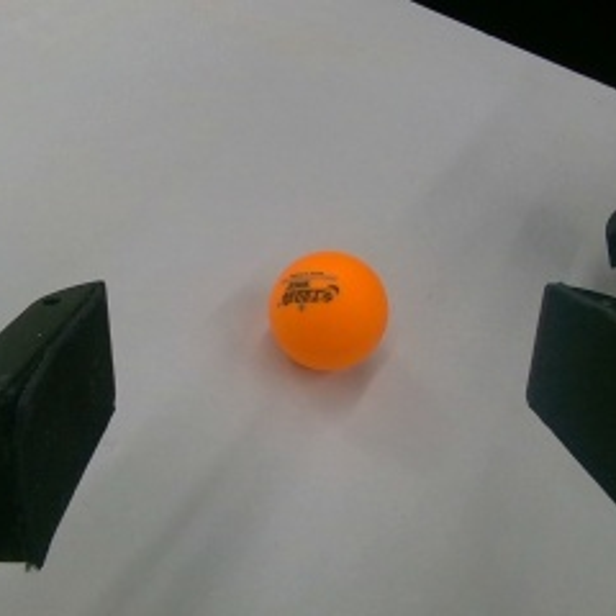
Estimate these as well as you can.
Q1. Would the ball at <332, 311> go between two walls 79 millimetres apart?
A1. Yes

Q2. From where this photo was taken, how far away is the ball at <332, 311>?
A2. 0.171 metres

